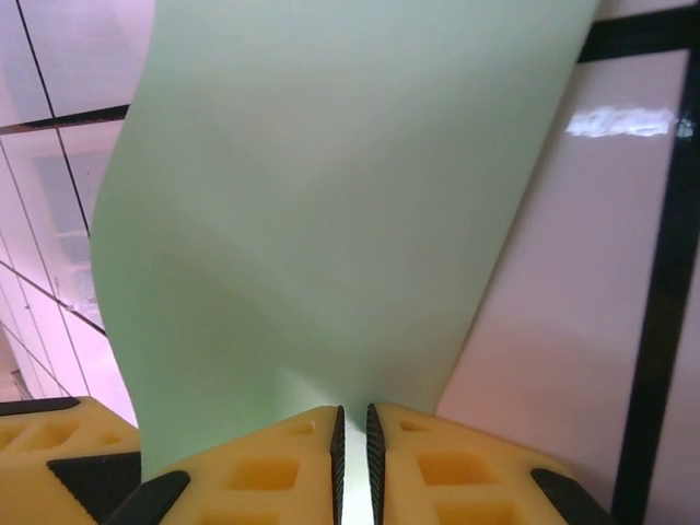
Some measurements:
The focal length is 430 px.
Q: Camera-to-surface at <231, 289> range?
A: About 11.3 centimetres.
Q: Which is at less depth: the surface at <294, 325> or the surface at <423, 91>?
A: The surface at <423, 91> is nearer the lens.
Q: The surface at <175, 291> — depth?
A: That's 13.6 centimetres.
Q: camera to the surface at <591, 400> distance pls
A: Looks like 6.0 centimetres.
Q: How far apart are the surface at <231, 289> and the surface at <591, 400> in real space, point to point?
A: 8.5 centimetres
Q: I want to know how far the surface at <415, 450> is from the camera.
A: Roughly 6.9 centimetres.
